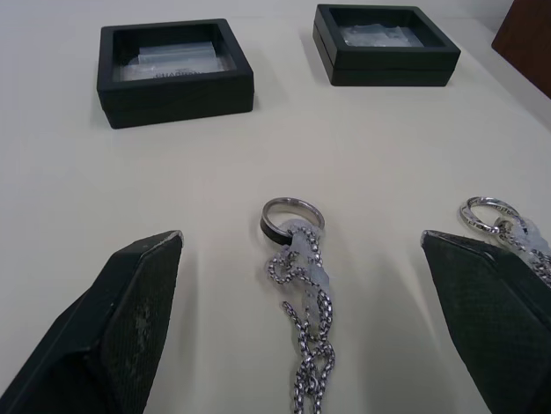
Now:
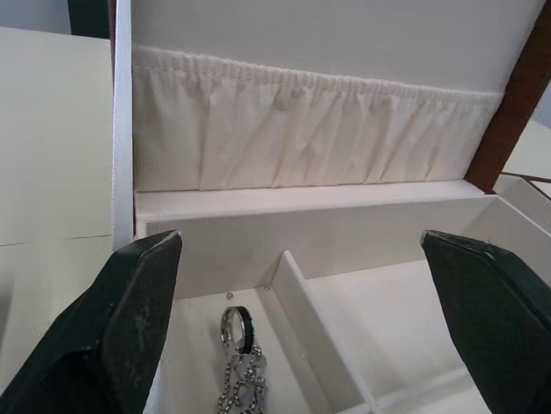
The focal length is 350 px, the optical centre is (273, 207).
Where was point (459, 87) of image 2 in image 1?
out of view
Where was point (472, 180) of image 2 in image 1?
out of view
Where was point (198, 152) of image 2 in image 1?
out of view
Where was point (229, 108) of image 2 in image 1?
out of view
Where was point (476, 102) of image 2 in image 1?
out of view
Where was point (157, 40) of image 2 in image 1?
out of view
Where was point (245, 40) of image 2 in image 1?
out of view
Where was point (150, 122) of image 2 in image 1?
out of view
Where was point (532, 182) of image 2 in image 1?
out of view
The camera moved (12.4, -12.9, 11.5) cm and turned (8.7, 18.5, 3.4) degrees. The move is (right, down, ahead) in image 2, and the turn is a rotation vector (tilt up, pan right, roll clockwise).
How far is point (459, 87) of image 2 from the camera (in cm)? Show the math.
Match in image 1: out of view, so can't triangulate
Depth by eye ~ 20.5 cm
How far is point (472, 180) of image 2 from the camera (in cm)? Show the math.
Match in image 1: out of view, so can't triangulate
Depth by eye ~ 24.2 cm
